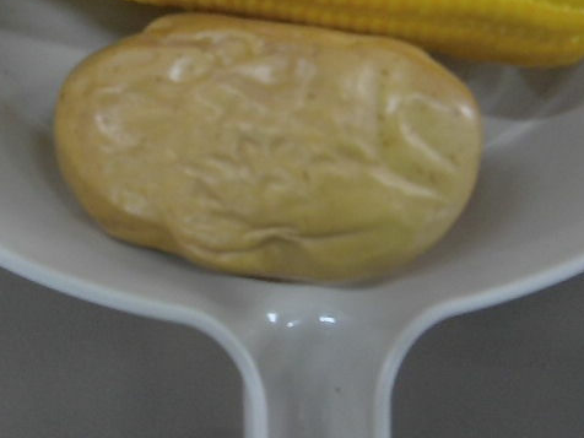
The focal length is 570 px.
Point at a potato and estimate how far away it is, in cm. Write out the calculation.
Pixel: (266, 145)
Edges: (55, 123), (476, 176)
Size in the image = √((476 - 55)² + (176 - 123)²) = 424 px
Actual size ≈ 9.8 cm
Distance from the camera = focal length · actual size / size in the image = 570 · 9.8 / 424 = 13.2 cm
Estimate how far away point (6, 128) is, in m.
0.151
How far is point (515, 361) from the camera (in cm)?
19.4
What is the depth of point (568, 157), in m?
0.149
